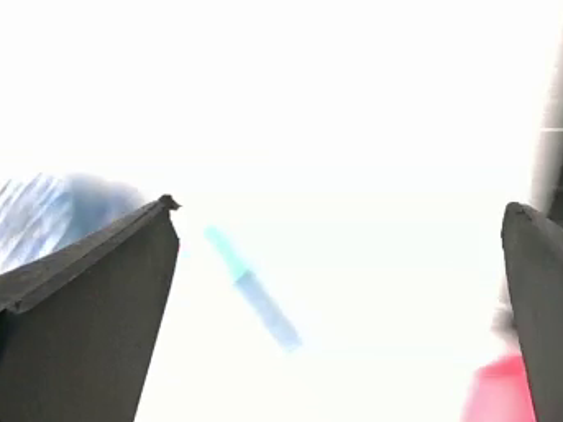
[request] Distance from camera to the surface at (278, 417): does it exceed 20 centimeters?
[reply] Yes.
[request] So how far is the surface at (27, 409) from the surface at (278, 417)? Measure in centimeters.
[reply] The distance of the surface at (27, 409) from the surface at (278, 417) is about 32.7 centimeters.
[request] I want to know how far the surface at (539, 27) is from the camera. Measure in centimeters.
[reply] The camera sees the surface at (539, 27) at a depth of 34.6 centimeters.
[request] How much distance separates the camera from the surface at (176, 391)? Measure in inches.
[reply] From where the picture was taken, the surface at (176, 391) is about 17.2 inches away.
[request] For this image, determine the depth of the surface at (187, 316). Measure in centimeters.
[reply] The z-distance from the camera to the surface at (187, 316) is 43.6 centimeters.
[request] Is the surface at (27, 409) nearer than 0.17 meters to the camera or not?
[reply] Yes.
